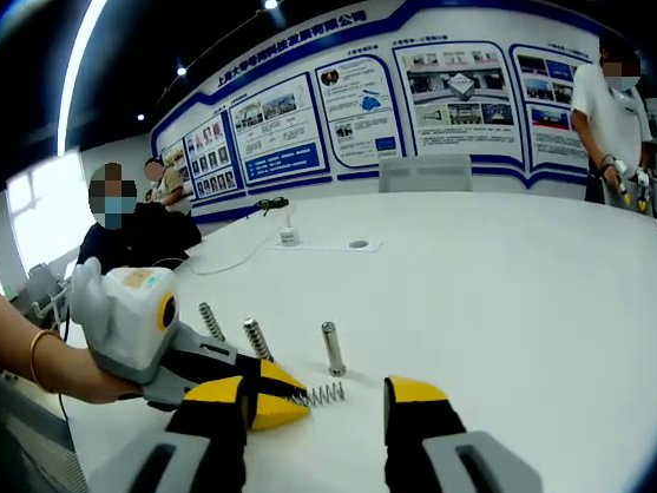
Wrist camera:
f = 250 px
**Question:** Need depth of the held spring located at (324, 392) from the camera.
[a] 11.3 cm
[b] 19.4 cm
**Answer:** [b]

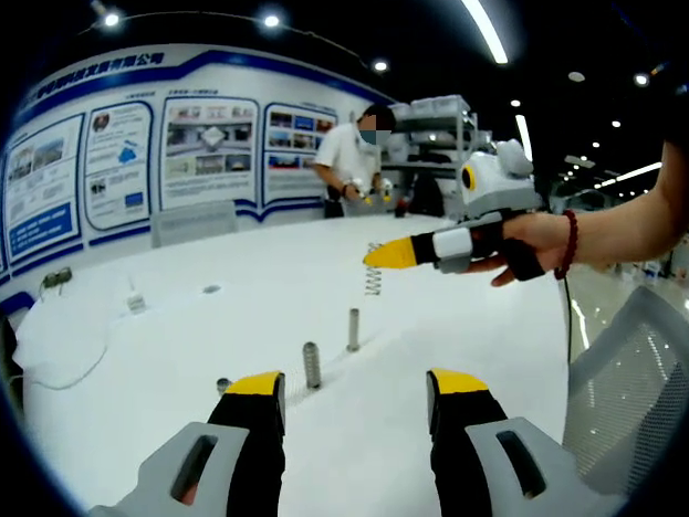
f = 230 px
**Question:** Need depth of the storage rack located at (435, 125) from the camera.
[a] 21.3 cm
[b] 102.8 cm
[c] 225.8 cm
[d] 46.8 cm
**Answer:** [c]

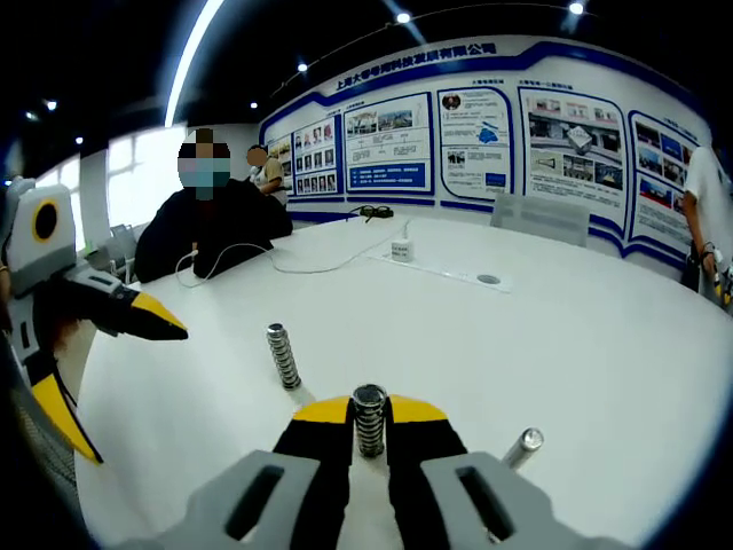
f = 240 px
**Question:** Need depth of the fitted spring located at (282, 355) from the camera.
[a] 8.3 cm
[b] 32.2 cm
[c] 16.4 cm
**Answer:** [c]

